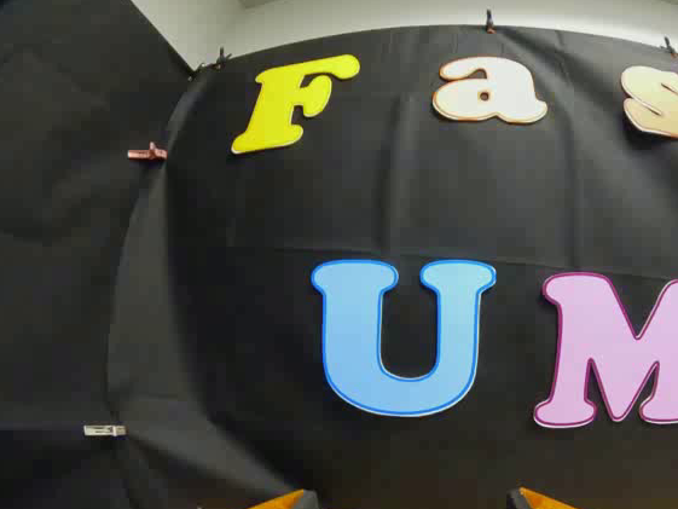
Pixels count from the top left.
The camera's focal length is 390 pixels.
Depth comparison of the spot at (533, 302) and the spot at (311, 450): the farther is the spot at (311, 450).
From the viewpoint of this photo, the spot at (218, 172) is 33.0 inches away.
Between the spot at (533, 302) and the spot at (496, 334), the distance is 3.5 inches.
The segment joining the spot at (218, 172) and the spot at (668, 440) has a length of 43.9 inches.
